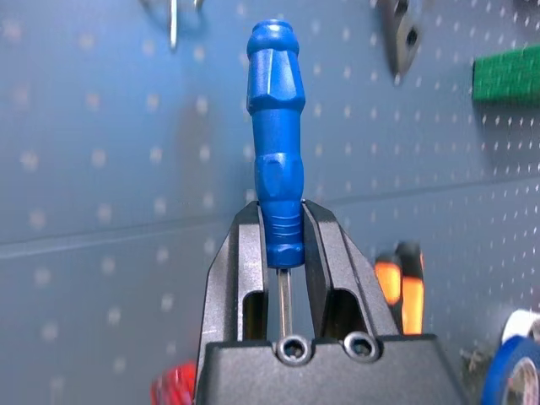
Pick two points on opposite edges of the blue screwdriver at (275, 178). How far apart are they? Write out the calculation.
True size: about 1.7 cm
Edges: (255, 178), (303, 178)
Apparent size = 303 - 255 = 48 px
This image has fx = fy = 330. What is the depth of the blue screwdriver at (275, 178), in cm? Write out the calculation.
Depth = focal length * true size / apparent size = 330 * 1.7 / 48 = 11.7 cm
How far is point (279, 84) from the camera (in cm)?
11.3
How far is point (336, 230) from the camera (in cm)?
10.2
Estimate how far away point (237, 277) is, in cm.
8.7
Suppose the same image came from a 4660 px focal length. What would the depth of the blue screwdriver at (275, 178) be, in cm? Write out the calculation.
Depth = focal length * true size / apparent size = 4660 * 1.7 / 48 = 165.0 cm
